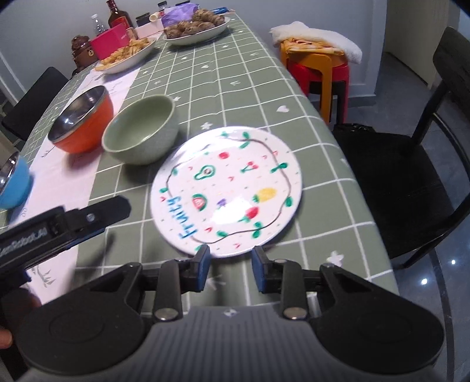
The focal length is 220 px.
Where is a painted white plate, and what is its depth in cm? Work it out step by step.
Pixel: (227, 191)
Endpoints: (156, 226), (295, 157)
Size in the image = √((295 - 156)² + (226 - 157)²) = 155 px
Physical size ≈ 14.5 cm
Depth = focal length · physical size / size in the image = 220 · 14.5 / 155 = 20.6 cm
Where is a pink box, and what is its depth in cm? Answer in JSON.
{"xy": [113, 39], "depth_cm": 57.0}
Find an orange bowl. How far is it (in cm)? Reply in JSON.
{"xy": [77, 130], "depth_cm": 24.5}
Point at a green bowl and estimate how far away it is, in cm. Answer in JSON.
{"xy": [142, 132], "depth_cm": 26.9}
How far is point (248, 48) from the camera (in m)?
0.382
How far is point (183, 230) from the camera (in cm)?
19.0
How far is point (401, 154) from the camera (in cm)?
53.5
